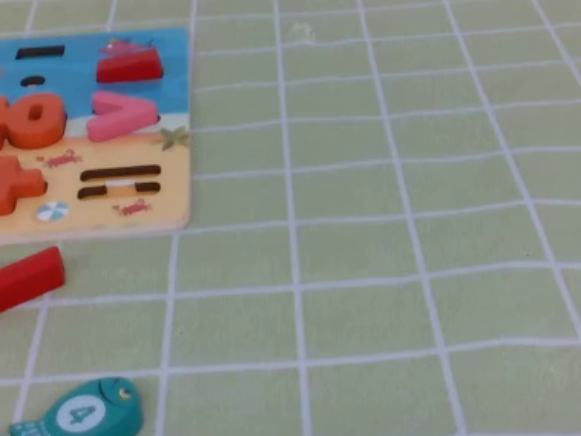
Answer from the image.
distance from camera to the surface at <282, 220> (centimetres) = 40.7
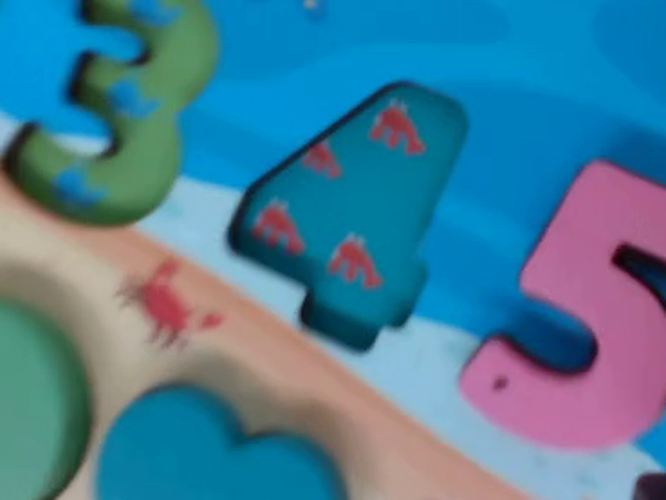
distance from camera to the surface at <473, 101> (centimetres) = 16.4
